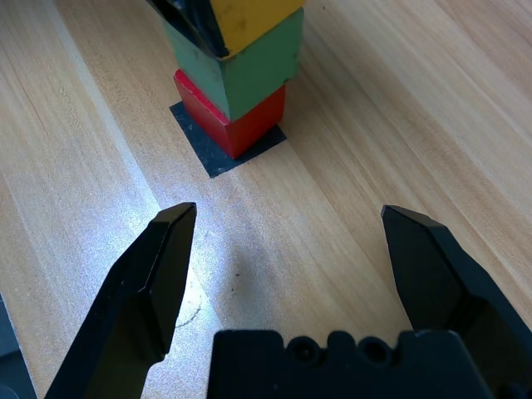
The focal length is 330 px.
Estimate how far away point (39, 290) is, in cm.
16.7
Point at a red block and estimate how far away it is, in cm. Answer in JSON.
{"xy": [235, 136], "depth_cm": 16.4}
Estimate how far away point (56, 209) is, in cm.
18.1
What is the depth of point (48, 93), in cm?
20.3
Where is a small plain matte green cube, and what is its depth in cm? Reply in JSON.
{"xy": [237, 82], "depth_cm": 12.8}
